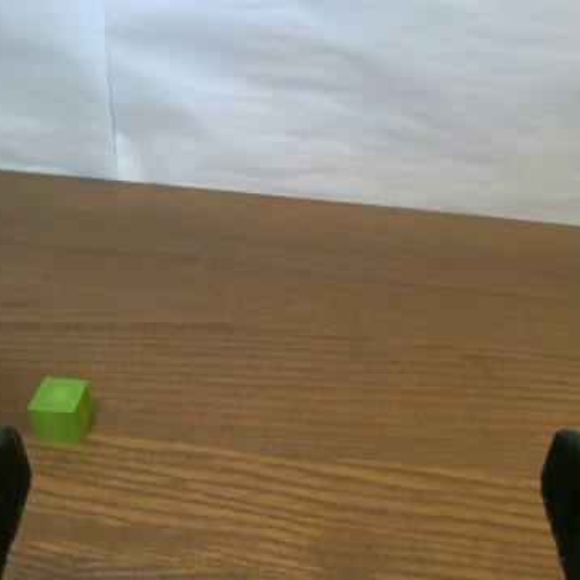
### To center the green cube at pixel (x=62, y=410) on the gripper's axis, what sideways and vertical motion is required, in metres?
0.127 meters left and 0.123 meters down

